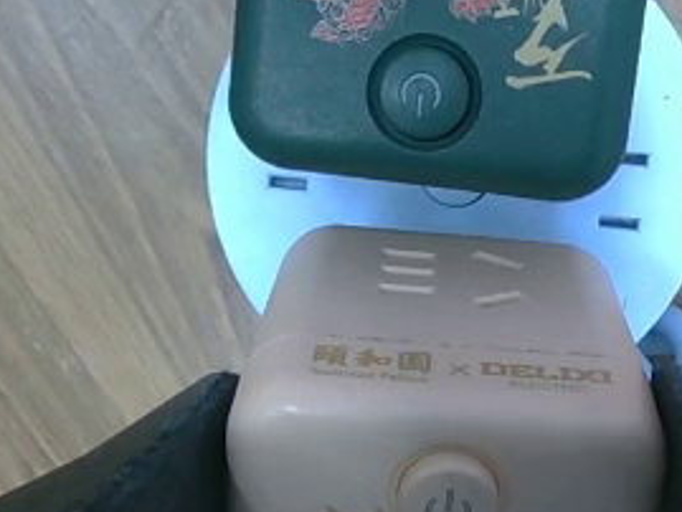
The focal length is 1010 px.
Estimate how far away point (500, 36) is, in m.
0.134
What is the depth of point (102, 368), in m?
0.243
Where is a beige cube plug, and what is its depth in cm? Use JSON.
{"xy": [447, 449], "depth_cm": 12.2}
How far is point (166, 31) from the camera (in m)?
0.222
